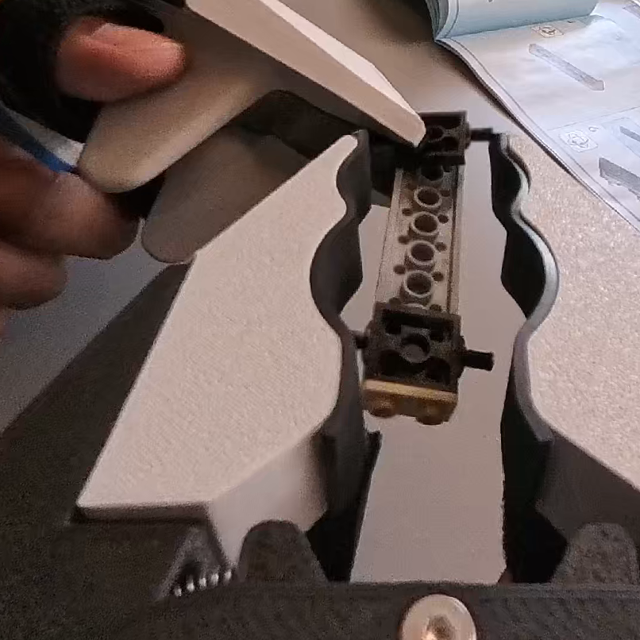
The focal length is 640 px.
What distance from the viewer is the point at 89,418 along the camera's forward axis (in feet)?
0.265

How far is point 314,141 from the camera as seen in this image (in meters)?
0.174

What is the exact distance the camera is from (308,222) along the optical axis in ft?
0.339

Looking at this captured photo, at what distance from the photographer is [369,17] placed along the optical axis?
1.215 ft

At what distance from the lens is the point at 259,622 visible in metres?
0.058

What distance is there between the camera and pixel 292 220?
0.104 meters

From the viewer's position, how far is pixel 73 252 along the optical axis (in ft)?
0.641

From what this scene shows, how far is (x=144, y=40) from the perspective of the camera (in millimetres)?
150

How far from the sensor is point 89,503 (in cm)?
7.3
